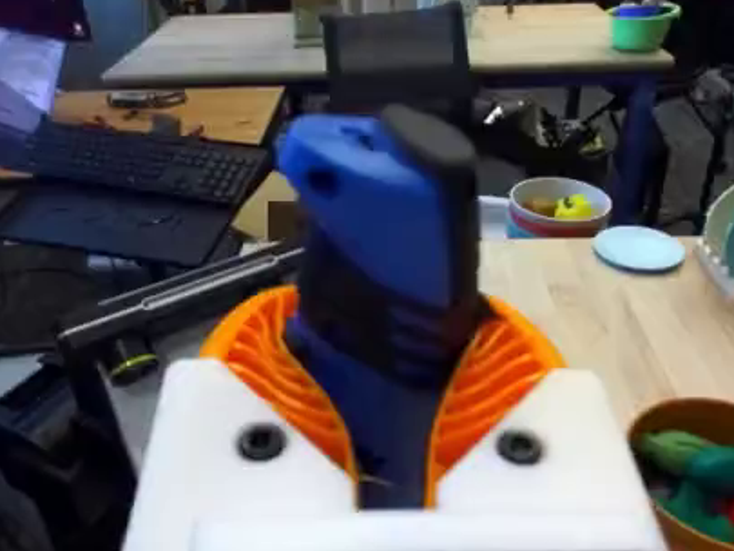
sensor-to-spot at pixel (629,116) distance: 2.24 m
sensor-to-spot at pixel (13,252) distance: 2.81 m
sensor-to-spot at pixel (631,66) distance: 2.15 m
sensor-to-spot at pixel (511,122) distance: 2.63 m
sensor-to-spot at pixel (642,151) distance: 2.22 m
sensor-to-spot at pixel (488,29) distance: 2.58 m
distance from camera to the spot at pixel (31,44): 1.63 m
